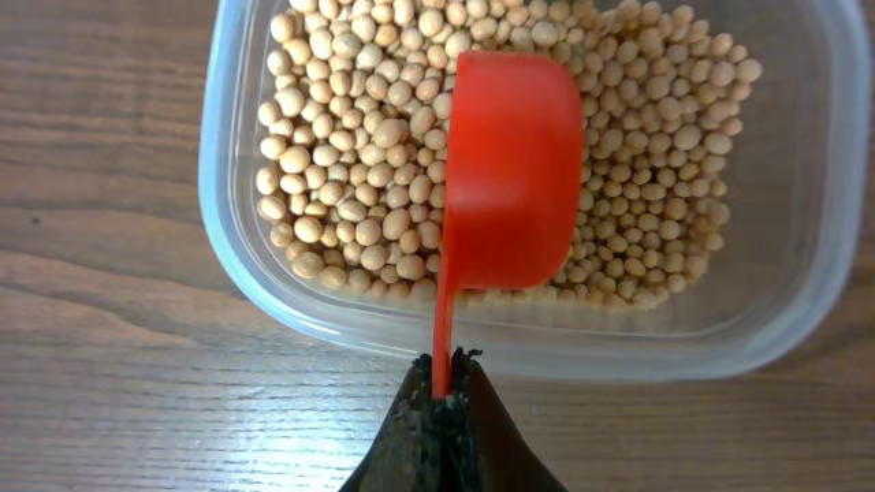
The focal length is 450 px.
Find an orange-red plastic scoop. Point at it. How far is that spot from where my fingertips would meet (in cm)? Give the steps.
Where the fingertips would meet: at (432, 406), depth ~ 9.5 cm
Orange-red plastic scoop: at (514, 156), depth ~ 9.6 cm
Forward = object depth - fingertip depth = 9.6 - 9.5 = 0.1 cm
Right of the fingertips ~ 1.8 cm
Down from the fingertips ~ -5.4 cm
Distance = sqrt(forward**2 + right**2 + down**2) = sqrt(0.1**2 + 1.8**2 + (-5.4)**2) = 5.7 cm
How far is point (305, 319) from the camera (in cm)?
10.5
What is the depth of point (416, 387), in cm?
8.6
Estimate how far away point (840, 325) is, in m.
0.181
